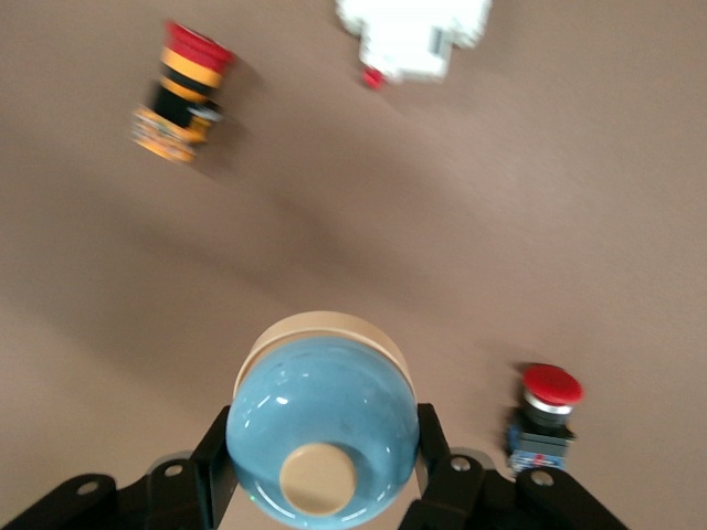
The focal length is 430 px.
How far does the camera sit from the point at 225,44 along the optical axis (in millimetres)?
273

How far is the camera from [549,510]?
9.3 centimetres

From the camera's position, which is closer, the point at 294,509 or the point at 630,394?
the point at 294,509

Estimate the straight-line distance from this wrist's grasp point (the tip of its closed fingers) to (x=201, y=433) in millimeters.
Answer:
243

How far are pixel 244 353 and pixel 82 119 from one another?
205 millimetres

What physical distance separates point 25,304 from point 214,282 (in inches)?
6.57

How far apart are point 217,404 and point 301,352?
262 mm

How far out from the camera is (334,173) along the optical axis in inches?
11.32

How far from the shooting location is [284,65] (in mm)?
273

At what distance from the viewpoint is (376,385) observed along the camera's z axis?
118mm

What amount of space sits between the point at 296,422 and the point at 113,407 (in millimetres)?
326

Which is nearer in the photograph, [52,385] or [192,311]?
[192,311]

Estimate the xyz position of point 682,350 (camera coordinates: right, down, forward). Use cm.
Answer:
(22.3, 5.7, 29.0)

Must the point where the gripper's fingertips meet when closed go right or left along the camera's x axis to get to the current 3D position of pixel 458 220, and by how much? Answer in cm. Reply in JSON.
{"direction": "right", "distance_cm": 7.9}

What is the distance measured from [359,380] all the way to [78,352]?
0.33 metres

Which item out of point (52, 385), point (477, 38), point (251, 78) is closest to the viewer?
point (477, 38)

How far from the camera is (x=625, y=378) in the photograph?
0.30m

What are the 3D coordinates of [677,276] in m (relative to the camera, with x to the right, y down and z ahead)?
(0.211, 0.006, 0.277)

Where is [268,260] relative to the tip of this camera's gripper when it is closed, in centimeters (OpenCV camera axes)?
(-5.2, -6.5, 14.5)

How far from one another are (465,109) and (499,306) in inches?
5.25

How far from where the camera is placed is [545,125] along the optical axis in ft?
0.86

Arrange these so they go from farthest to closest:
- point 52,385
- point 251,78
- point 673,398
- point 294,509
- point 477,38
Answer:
1. point 52,385
2. point 673,398
3. point 251,78
4. point 477,38
5. point 294,509

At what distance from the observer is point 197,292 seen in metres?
0.32

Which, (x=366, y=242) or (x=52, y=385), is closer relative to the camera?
(x=366, y=242)

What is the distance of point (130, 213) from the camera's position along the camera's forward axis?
313 mm

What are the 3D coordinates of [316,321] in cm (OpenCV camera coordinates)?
(-1.3, 1.8, 14.1)

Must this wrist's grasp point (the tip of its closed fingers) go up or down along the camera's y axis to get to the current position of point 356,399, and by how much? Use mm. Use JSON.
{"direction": "up", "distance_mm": 24}
